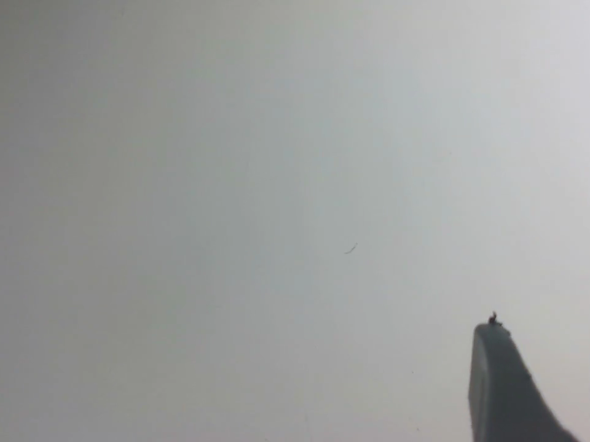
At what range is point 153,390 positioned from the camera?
0.771 m

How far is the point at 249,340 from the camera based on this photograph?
0.767 metres

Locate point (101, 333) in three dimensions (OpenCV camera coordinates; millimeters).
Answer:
(-262, 153, 782)

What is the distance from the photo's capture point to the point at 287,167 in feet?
2.552

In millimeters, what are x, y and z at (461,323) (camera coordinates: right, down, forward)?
(225, 140, 741)

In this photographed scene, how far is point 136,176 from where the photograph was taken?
79.6cm

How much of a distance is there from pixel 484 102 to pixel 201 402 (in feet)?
1.838

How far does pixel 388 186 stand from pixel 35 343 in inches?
20.84

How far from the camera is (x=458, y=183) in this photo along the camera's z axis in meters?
0.745

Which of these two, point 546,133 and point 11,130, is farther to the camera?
point 11,130

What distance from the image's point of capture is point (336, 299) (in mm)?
761

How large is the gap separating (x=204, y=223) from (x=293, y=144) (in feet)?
0.540

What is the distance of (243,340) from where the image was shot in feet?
2.517

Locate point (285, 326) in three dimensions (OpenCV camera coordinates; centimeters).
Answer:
(-1.3, 14.5, 76.5)

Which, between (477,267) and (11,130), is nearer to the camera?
(477,267)

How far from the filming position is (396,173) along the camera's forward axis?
760 mm

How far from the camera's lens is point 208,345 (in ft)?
2.528

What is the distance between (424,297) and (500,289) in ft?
0.332

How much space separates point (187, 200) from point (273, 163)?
12.9 cm

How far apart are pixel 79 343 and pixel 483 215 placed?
57.7 cm

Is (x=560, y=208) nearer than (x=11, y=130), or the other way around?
(x=560, y=208)
